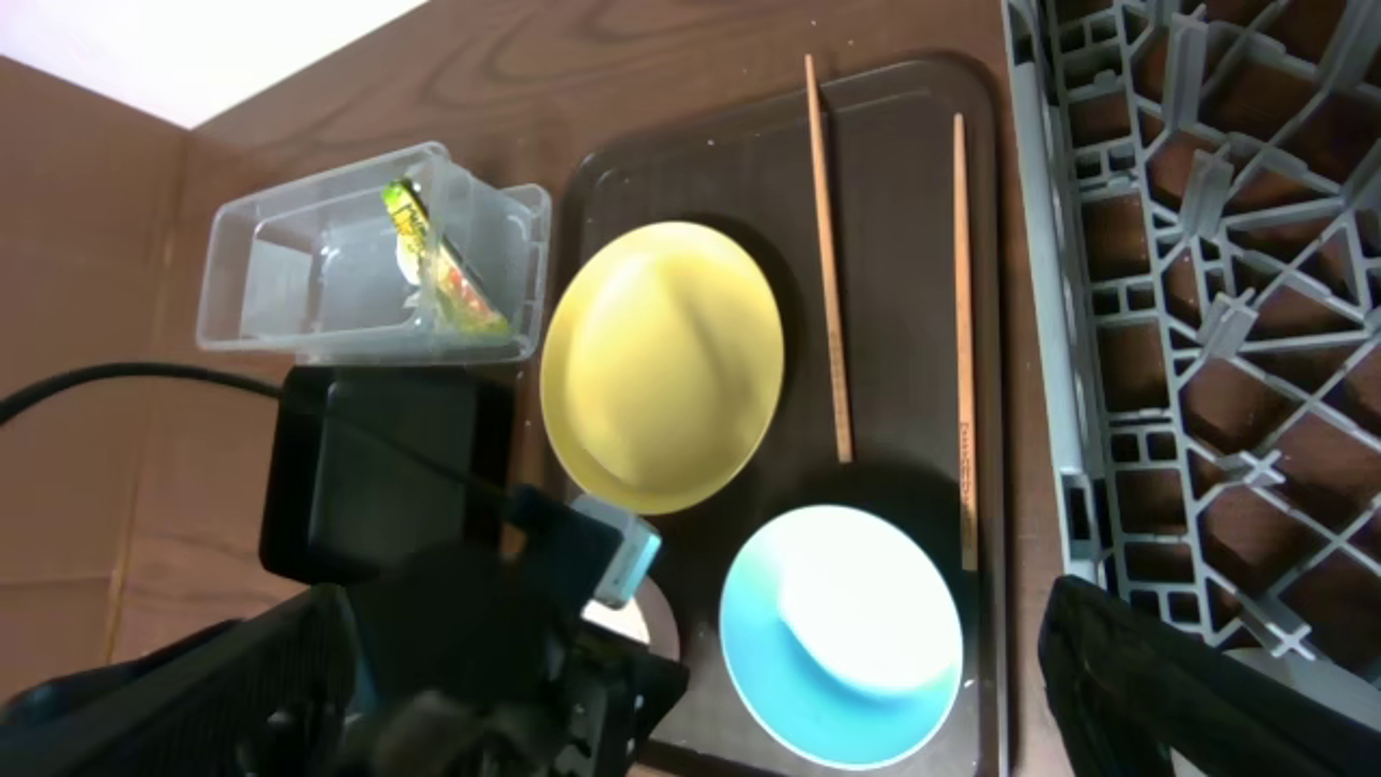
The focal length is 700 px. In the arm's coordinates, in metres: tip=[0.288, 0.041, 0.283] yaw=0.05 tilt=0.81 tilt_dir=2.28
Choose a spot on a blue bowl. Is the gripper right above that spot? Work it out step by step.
Blue bowl: at (842, 639)
Going straight down, the gripper lands at: (1012, 550)
Gap right in the image ≈ -0.087 m
Gap up in the image ≈ -0.049 m
Image right, in the arm's axes = (cos(yaw), sin(yaw)) = (cos(0.05), sin(0.05)) = (0.999, 0.050)
Image up, in the arm's axes = (-sin(yaw), cos(yaw)) = (-0.050, 0.999)
Move = gap right × image right + gap up × image up = -0.087 × (0.999, 0.050) + (-0.049) × (-0.050, 0.999) = (-0.084, -0.053) m
Target = tip + move = (0.288, 0.041) + (-0.084, -0.053) = (0.204, -0.012) m
Distance to move = √((-0.084)² + (-0.053)²) = 0.099 m
Lined up (within 0.02 m)? 0.099 ≥ 0.02, so no
